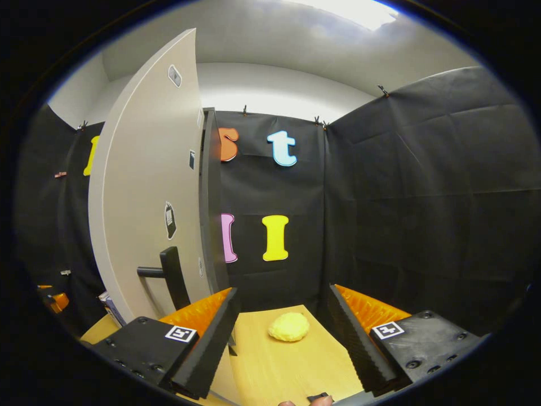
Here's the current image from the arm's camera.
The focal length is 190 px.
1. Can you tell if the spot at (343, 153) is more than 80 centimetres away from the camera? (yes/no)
Yes.
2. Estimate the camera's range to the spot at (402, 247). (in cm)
Roughly 60.2 centimetres from the viewpoint.
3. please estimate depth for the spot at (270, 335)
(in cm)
The spot at (270, 335) sits about 59.5 centimetres away.
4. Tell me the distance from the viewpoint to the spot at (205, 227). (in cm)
About 41.1 centimetres from the camera.
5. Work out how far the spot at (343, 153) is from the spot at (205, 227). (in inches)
Best guess: 38.2 inches.
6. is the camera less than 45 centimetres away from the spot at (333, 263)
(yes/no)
No.
